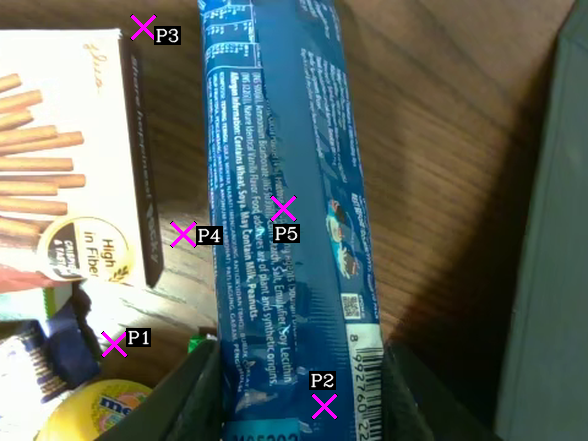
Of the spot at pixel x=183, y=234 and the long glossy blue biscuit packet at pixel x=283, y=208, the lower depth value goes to the long glossy blue biscuit packet at pixel x=283, y=208.
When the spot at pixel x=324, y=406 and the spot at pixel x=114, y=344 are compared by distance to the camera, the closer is the spot at pixel x=324, y=406.
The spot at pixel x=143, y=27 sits 6.1 in from the camera.
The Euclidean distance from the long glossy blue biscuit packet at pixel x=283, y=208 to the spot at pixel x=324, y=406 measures 1.6 in.
